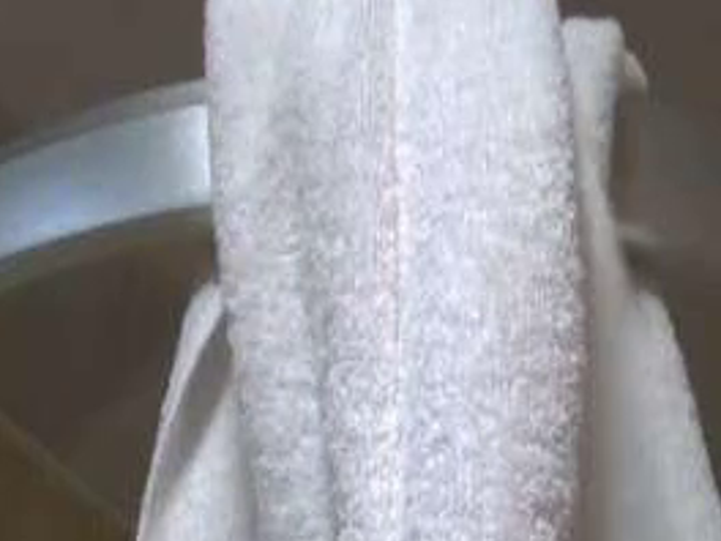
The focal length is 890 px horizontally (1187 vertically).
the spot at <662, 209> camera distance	33.8 cm
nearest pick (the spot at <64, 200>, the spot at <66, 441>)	the spot at <64, 200>
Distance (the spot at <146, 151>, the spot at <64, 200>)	4.0 cm
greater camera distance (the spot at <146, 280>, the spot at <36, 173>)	the spot at <146, 280>
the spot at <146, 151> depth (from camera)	36.7 cm
